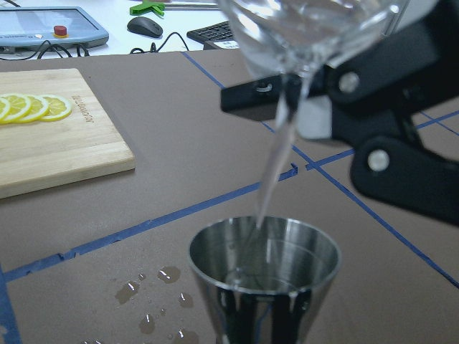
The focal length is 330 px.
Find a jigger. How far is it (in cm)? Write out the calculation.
Position in the image: (263, 294)
Endpoints: (196, 280), (332, 280)
Apparent size = 332 - 196 = 136 px
True size ≈ 5.2 cm
Distance = focal length * true size / apparent size = 330 * 5.2 / 136 = 12.6 cm
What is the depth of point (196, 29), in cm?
114.0
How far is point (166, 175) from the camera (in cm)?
40.6
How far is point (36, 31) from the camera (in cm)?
80.4
